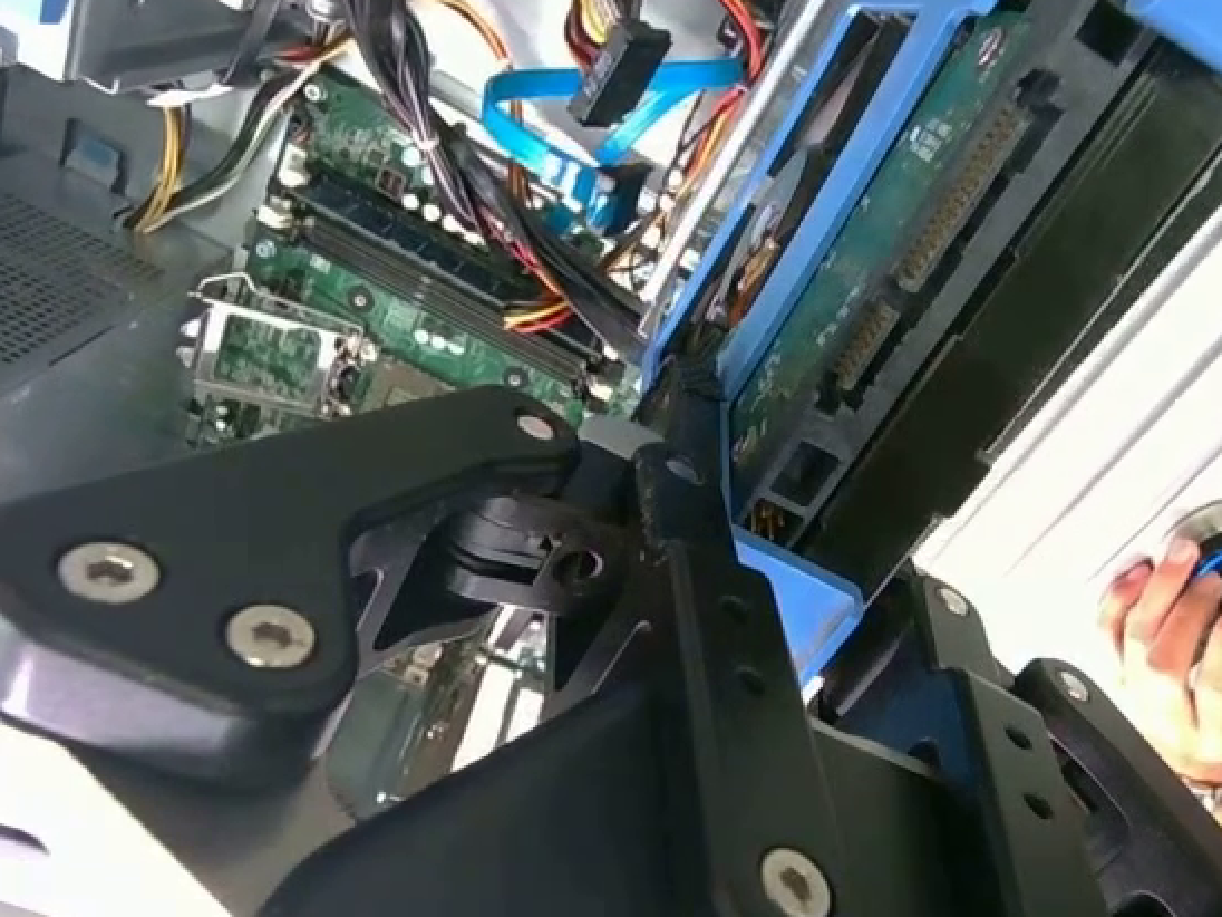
**Question:** Let me know the length of the black connector at (618, 76).
**Answer:** It comes to about 2.4 cm.

**Question:** The black connector at (618, 76) — depth?
**Answer:** It's about 18.9 cm away.

